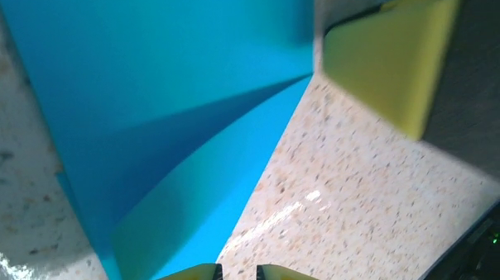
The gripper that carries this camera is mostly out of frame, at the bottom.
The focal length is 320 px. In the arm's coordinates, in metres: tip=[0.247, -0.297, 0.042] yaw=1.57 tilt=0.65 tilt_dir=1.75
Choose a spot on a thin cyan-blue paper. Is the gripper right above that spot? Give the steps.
Thin cyan-blue paper: pixel (146, 57)
Going straight down, the gripper lands at: (186, 228)
Offset right in the image ≈ -0.010 m
Offset up in the image ≈ 0.060 m
Image right, in the arm's axes = (cos(yaw), sin(yaw)) = (cos(1.57), sin(1.57)) = (0.001, 1.000)
Image up, in the arm's axes = (-sin(yaw), cos(yaw)) = (-1.000, 0.001)
Move = offset right × image right + offset up × image up = -0.010 × (0.001, 1.000) + 0.060 × (-1.000, 0.001) = (-0.060, -0.010) m
New position = tip + move = (0.247, -0.297) + (-0.060, -0.010) = (0.187, -0.307) m
Length of the move = √((-0.060)² + (-0.010)²) = 0.061 m
Lined up (within 0.02 m)? 0.061 ≥ 0.02, so no
